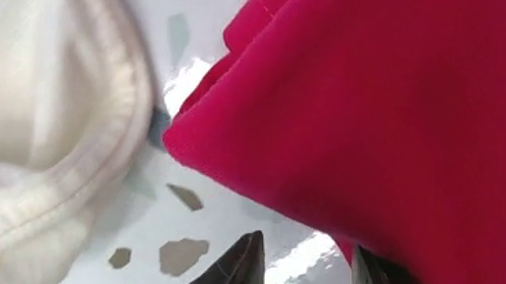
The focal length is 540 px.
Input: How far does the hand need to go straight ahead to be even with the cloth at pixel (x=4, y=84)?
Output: 47mm
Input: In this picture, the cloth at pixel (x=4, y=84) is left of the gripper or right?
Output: left
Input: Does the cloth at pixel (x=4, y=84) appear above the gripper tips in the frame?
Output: yes
